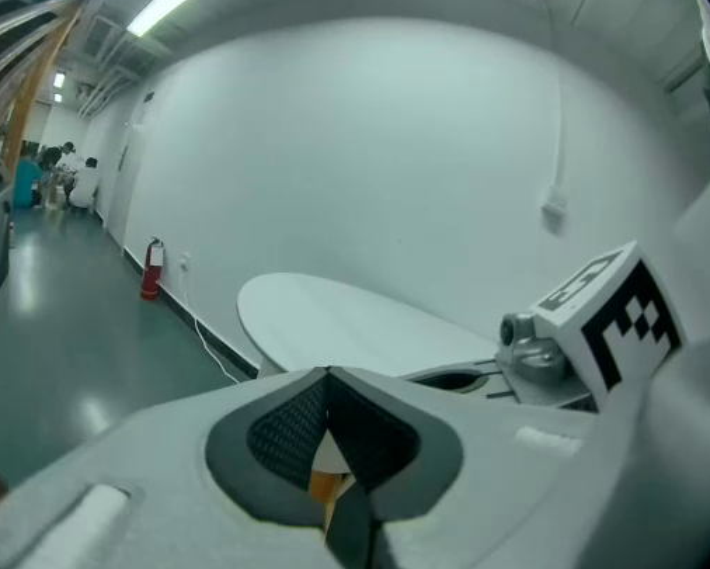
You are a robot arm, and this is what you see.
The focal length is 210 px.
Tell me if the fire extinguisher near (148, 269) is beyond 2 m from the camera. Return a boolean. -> False
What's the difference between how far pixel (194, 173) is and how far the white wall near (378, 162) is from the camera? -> 0.309 m.
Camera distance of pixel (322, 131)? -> 0.842 m.
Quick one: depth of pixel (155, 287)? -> 1.249 m.
